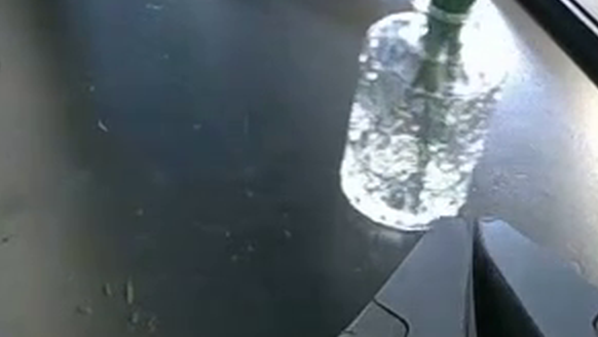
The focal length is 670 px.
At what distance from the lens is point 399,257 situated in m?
0.303

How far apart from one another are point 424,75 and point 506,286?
0.173 m

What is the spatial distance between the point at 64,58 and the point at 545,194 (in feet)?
0.888

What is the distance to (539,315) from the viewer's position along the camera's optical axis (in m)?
0.068

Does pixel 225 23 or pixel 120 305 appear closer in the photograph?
pixel 120 305

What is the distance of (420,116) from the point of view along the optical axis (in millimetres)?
253

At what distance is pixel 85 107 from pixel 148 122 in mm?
33

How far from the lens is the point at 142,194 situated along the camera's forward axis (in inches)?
12.58

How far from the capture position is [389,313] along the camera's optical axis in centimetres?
7.2

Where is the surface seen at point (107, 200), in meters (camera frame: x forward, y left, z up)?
(0.316, 0.082, -0.014)

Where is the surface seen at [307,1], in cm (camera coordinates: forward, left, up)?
(45.7, -0.7, 11.5)

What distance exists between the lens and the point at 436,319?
70 mm

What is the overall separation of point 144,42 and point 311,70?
3.82 inches

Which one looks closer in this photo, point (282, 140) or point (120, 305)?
point (120, 305)

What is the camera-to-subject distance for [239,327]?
0.896 ft

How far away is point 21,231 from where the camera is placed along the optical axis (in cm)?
30.1

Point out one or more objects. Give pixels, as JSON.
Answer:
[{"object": "clear vase", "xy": [422, 126]}]

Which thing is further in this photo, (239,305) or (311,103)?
(311,103)
